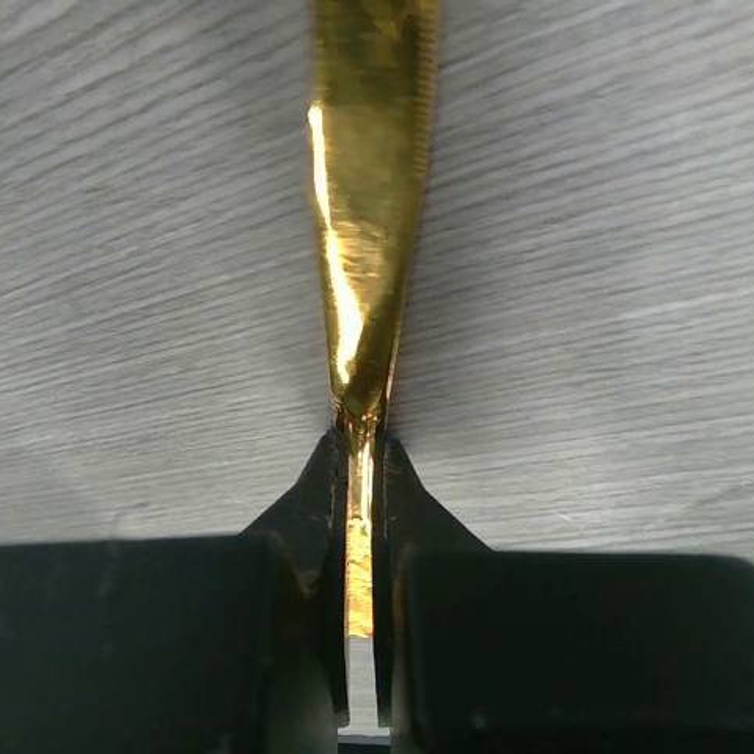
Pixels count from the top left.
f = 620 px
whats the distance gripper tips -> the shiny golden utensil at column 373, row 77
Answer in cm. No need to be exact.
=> 8 cm
